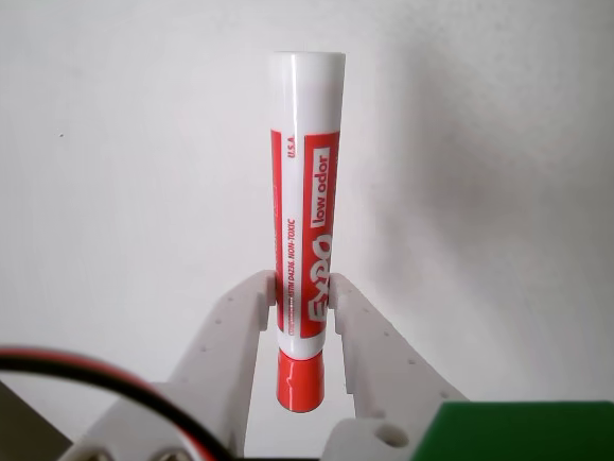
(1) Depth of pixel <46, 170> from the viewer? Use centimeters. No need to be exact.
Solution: 20 centimeters or so.
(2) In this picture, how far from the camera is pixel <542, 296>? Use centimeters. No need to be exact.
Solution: 17 centimeters from the camera.
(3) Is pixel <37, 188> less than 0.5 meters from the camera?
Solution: Yes.
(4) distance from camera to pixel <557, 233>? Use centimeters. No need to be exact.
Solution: 16 centimeters or so.
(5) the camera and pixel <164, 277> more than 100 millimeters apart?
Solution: Yes.
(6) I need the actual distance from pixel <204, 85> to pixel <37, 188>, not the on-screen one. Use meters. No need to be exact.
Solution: Approximately 0.12 meters.
